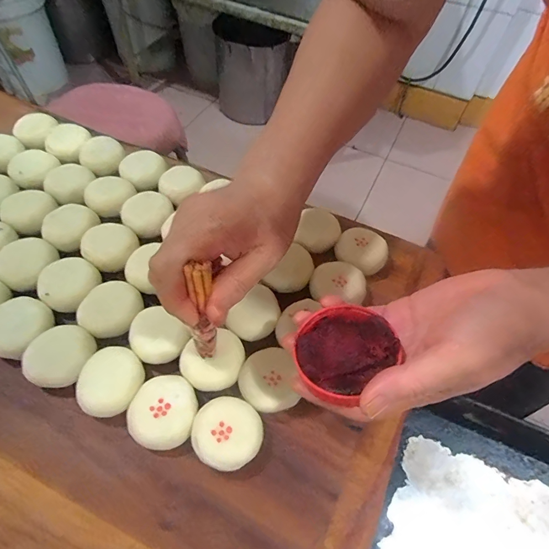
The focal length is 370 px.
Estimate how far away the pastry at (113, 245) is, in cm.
34.8
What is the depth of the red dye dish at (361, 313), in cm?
23.7
